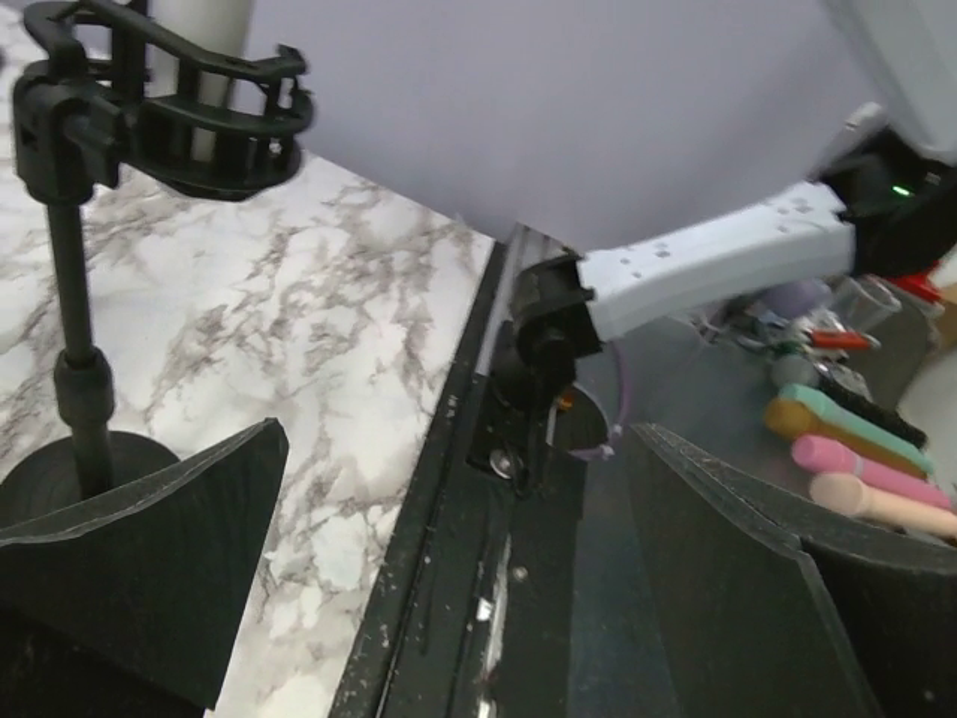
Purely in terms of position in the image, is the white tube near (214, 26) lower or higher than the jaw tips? higher
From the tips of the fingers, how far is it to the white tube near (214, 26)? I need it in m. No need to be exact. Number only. 0.18
